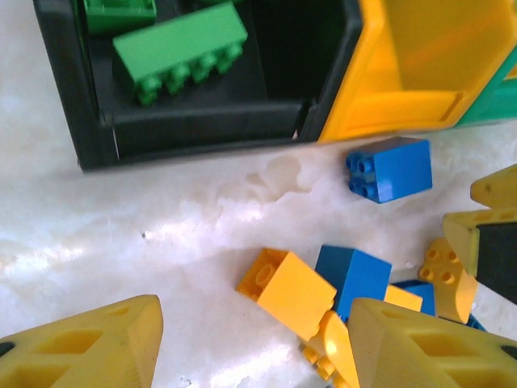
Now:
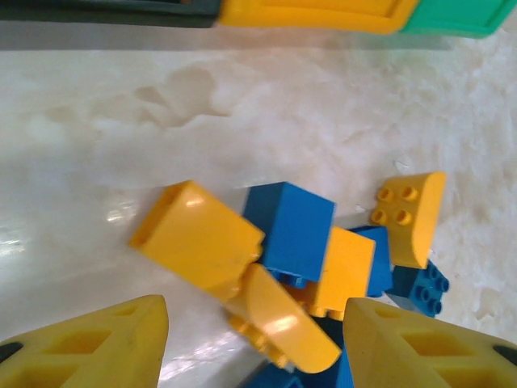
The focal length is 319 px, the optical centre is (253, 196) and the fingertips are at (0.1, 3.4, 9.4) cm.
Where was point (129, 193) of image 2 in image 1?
[238, 251]
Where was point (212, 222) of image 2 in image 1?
[302, 281]
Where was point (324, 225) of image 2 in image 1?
[383, 283]
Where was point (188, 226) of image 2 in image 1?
[287, 284]
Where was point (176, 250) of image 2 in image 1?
[278, 300]
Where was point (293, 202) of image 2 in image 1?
[359, 264]
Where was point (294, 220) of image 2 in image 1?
[359, 279]
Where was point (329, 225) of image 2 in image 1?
[387, 284]
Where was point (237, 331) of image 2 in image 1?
[309, 360]
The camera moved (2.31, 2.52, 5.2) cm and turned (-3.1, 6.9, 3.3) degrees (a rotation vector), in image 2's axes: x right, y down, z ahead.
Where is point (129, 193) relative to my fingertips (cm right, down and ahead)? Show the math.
Same point in image 1: (238, 251)
Lens distortion: small
Without the rotation = (238, 251) rotated by (3.1, -6.9, -3.3) degrees = (202, 236)
Disparity in x = 202 − 129 = 73 px
Pixels from centre = 202 − 253 = -51 px
Depth = (focal length × move right − pixels from centre × move ahead) ÷ disparity = (319 × 2.31 − (-51) × 5.2) ÷ 73 = (736.89 − (-265.2)) ÷ 73 = 1002.09 ÷ 73 = 13.7 cm
Right of the camera = (x − centre x) × depth ÷ focal length = (129 − 253) × 13.7 ÷ 319 = -5.3 cm
Down from the camera = (y − centre y) × depth ÷ focal length = (193 − 196) × 13.7 ÷ 319 = -0.1 cm
Offset = (right, down, depth) − fingertips = (-5.3, -0.1, 13.7) − (0.1, 3.4, 9.4) = (-5.4, -3.5, 4.3) cm
Between the fingers? no
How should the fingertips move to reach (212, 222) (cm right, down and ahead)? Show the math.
Same point in image 1: (302, 281)
Lens distortion: small
Without the rotation = (302, 281) rotated by (3.1, -6.9, -3.3) degrees = (267, 260)
Disparity in x = 267 − 212 = 55 px
Pixels from centre = 267 − 253 = 14 px
Depth = (focal length × move right − pixels from centre × move ahead) ÷ disparity = (319 × 2.31 − 14 × 5.2) ÷ 55 = (736.89 − 72.8) ÷ 55 = 664.09 ÷ 55 = 12.1 cm
Right of the camera = (x − centre x) × depth ÷ focal length = (212 − 253) × 12.1 ÷ 319 = -1.6 cm
Down from the camera = (y − centre y) × depth ÷ focal length = (222 − 196) × 12.1 ÷ 319 = 1.0 cm
Offset = (right, down, depth) − fingertips = (-1.6, 1.0, 12.1) − (0.1, 3.4, 9.4) = (-1.7, -2.4, 2.7) cm
Between the fingers? no
